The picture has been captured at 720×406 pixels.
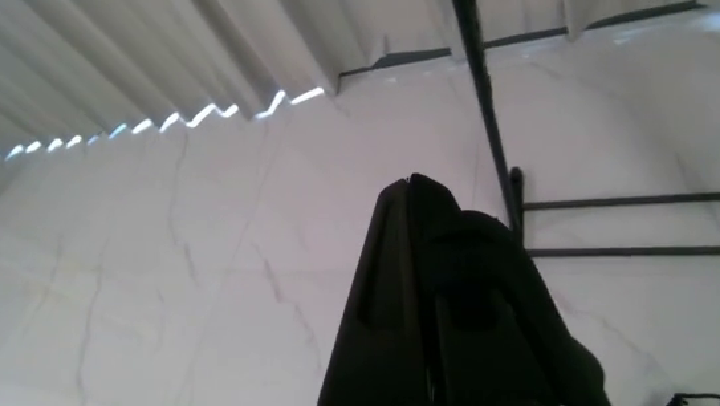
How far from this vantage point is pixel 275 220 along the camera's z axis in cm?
147.6

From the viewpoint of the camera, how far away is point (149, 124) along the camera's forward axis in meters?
2.104

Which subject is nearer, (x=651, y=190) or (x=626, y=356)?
(x=626, y=356)

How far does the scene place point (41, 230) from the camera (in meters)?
1.980

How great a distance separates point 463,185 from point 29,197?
215.8 centimetres

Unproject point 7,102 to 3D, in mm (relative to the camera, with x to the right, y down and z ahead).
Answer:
(-1746, -497, 2176)

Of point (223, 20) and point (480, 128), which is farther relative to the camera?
point (223, 20)

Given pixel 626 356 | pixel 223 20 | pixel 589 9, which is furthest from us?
pixel 223 20

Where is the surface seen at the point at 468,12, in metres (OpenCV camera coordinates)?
(0.165, -0.287, 0.644)

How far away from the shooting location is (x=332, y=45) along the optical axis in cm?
167.6

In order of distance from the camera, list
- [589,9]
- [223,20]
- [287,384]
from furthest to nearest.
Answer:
[223,20]
[589,9]
[287,384]

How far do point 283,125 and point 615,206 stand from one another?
121.6 cm

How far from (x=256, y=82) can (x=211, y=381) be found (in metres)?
1.134

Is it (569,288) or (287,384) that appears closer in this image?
(569,288)

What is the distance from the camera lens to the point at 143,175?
1.909 meters

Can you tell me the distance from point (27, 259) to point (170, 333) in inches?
39.98

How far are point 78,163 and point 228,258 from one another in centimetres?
126.2

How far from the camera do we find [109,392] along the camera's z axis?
1.328 metres

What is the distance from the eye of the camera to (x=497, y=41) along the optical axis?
1.526 m

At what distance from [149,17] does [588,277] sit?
170.6 centimetres

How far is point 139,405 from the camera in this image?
4.118 ft

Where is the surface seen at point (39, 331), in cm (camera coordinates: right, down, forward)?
(-118.9, 47.5, 161.8)

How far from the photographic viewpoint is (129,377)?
133.2 cm
